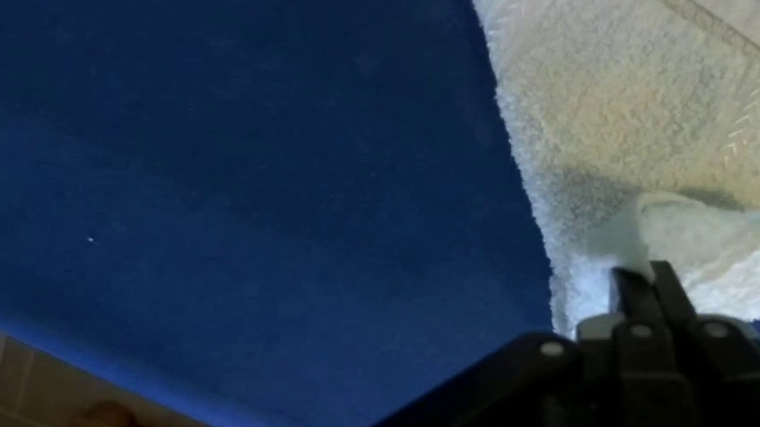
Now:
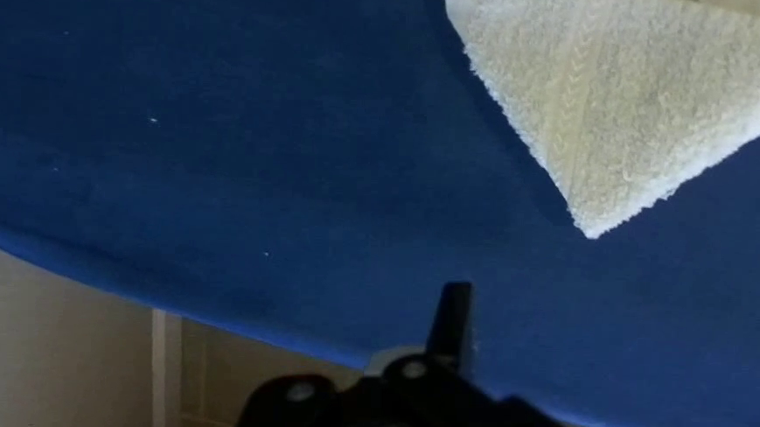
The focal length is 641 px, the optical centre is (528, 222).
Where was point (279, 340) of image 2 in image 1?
[82, 360]
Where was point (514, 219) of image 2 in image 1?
[443, 256]
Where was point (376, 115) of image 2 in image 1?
[285, 81]
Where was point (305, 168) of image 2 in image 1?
[170, 132]
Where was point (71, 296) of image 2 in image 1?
out of view
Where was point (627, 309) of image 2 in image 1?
hidden
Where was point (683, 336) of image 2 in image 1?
out of view
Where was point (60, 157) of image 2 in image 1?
out of view
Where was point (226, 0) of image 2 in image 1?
out of view
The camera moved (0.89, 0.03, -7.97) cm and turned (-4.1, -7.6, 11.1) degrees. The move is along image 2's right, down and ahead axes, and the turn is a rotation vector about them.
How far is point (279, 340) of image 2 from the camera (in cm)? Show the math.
In image 1: (82, 360)
Lens distortion: small
Without the rotation = (82, 360) rotated by (4.1, 7.6, -11.1) degrees = (230, 372)
Shift in x = 230 - 279 = -49 px
Pixels from centre = 230 - 528 = -298 px
Depth = (focal length * move right - pixels from centre * move ahead) / shift = (641 * 0.89 - (-298) * (-7.97)) / (-49) = (570.49 - 2375.06) / (-49) = -1804.57 / (-49) = 36.8 cm
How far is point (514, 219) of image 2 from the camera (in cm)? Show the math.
In image 1: (443, 256)
Lens distortion: small
Without the rotation = (443, 256) rotated by (4.1, 7.6, -11.1) degrees = (532, 218)
Shift in x = 532 - 514 = 18 px
Pixels from centre = 532 - 528 = 4 px
Depth = (focal length * move right - pixels from centre * move ahead) / shift = (641 * 0.89 - 4 * (-7.97)) / 18 = (570.49 - (-31.88)) / 18 = 602.37 / 18 = 33.5 cm
